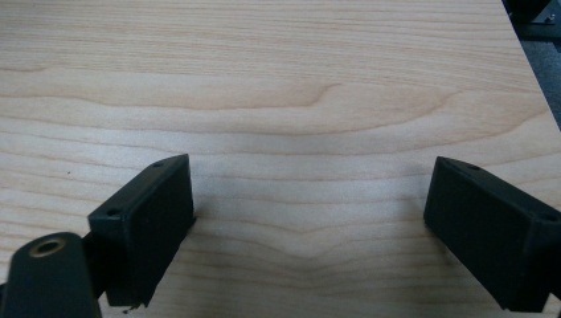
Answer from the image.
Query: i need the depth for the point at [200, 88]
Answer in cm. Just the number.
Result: 12.7
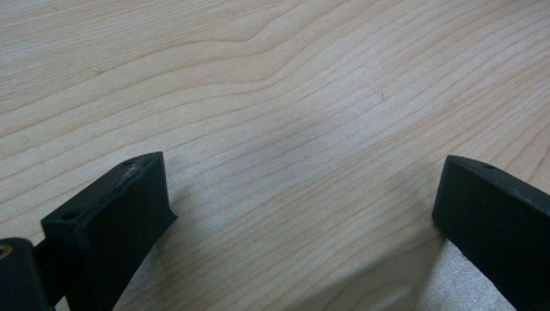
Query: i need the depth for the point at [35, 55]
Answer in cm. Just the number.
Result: 12.7
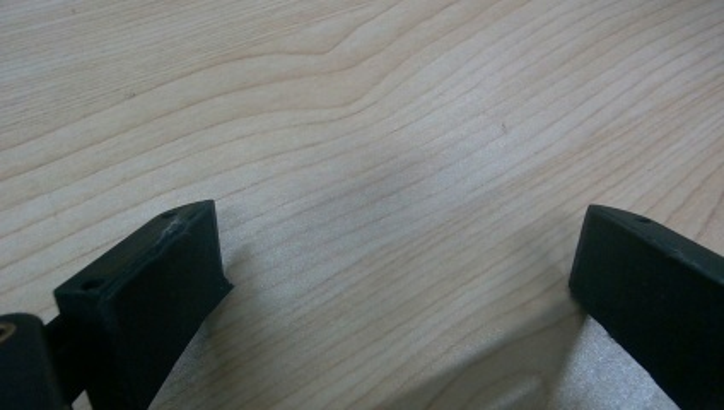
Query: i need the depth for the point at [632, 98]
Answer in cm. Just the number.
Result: 12.4
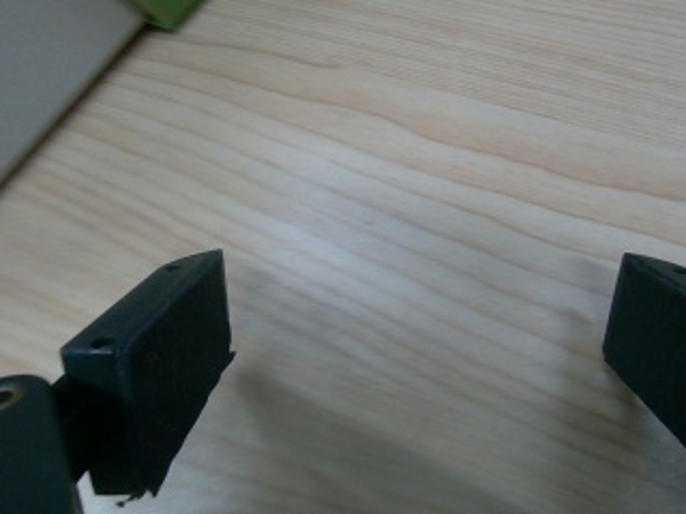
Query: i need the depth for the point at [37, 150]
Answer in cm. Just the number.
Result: 14.8
